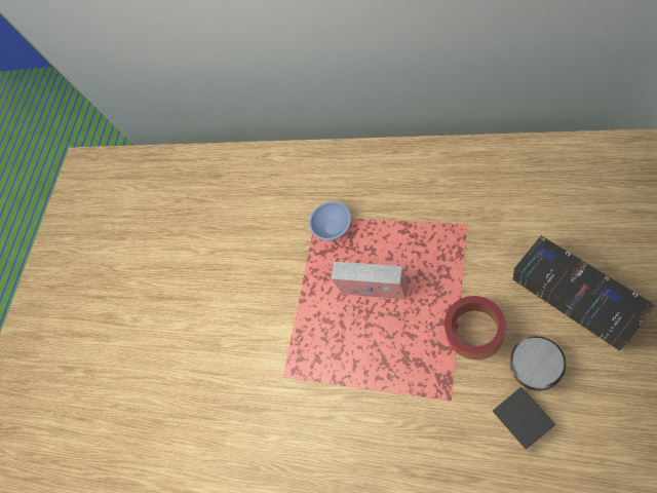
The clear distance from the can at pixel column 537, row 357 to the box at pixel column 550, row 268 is 5.9 centimetres.
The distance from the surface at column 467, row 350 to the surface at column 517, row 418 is 12.9 centimetres.
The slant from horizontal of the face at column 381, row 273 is 0°.
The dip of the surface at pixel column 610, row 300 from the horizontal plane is 0°.
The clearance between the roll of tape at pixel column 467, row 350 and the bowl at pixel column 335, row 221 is 25.5 centimetres.
